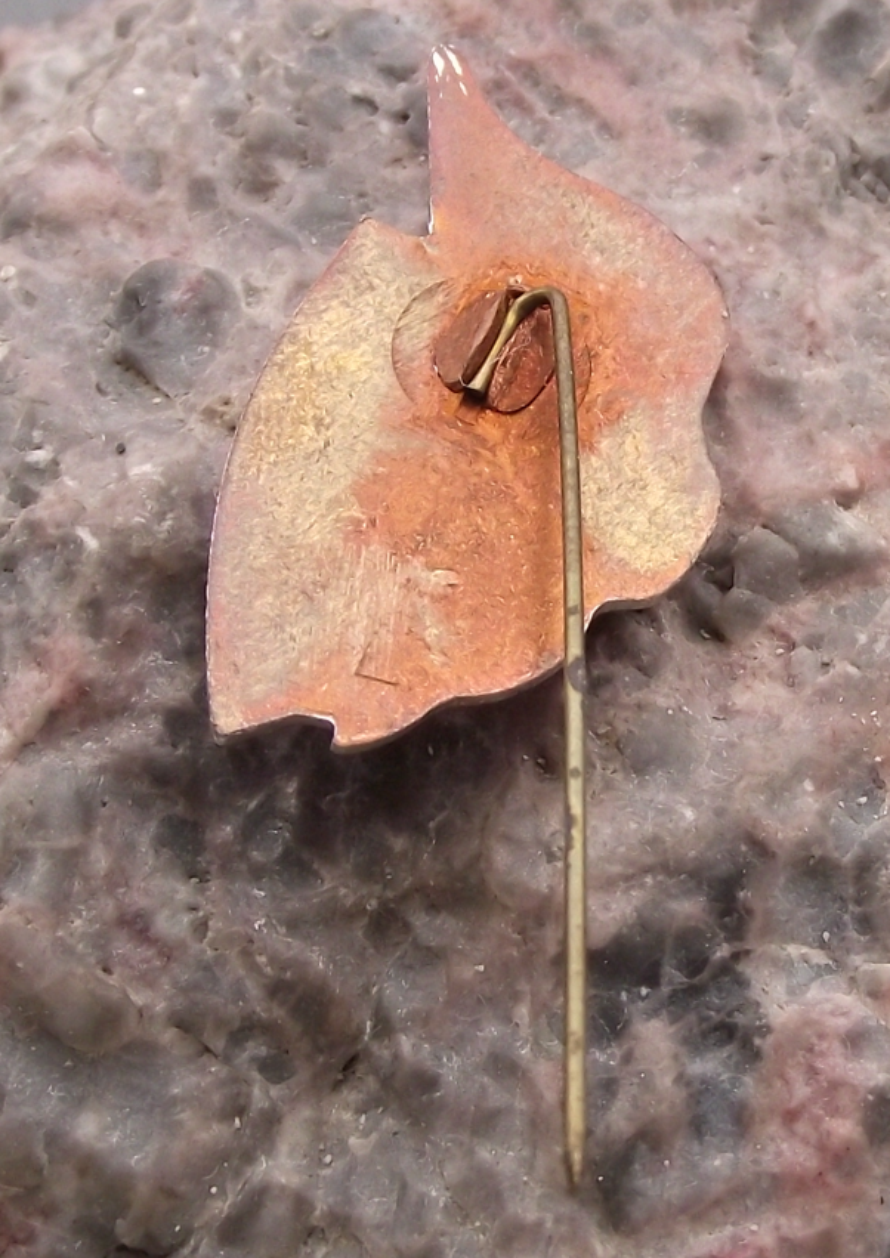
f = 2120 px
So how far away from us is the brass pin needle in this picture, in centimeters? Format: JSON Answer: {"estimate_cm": 7.7}
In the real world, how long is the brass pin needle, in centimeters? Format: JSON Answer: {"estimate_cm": 3.2}
